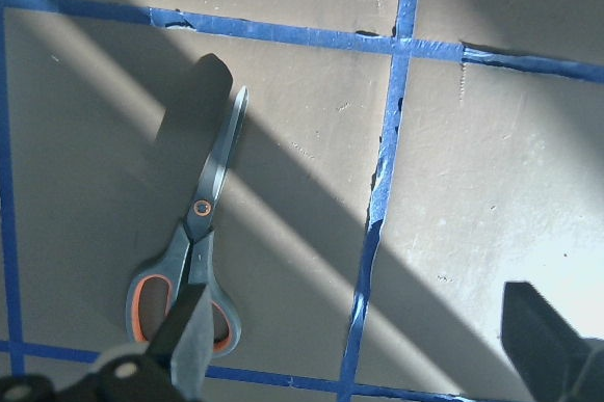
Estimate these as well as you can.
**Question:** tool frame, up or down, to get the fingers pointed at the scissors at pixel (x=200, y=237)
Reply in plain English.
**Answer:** In the tool frame, the vertical direction toward the scissors at pixel (x=200, y=237) is down.

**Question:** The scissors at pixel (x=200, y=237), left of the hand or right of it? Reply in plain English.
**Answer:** Compared with the jaws, the scissors at pixel (x=200, y=237) are off to the left.

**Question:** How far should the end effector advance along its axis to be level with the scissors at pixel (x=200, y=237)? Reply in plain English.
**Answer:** Measured along the approach axis, the fingertips are short of the scissors at pixel (x=200, y=237) by 14.0 centimeters.

